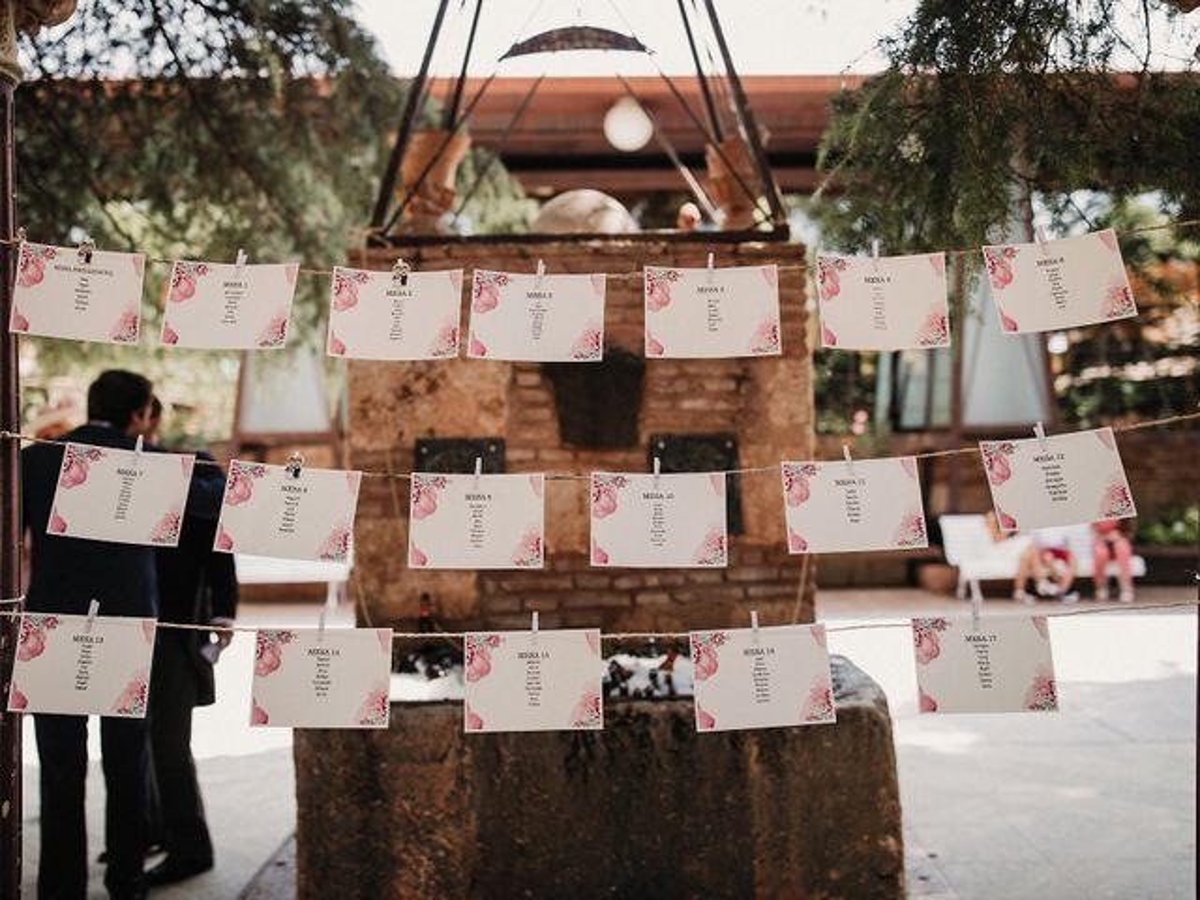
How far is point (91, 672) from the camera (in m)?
2.459
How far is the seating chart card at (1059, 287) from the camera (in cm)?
252.0
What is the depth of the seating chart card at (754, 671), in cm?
253.5
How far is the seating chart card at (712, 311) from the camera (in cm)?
259.4
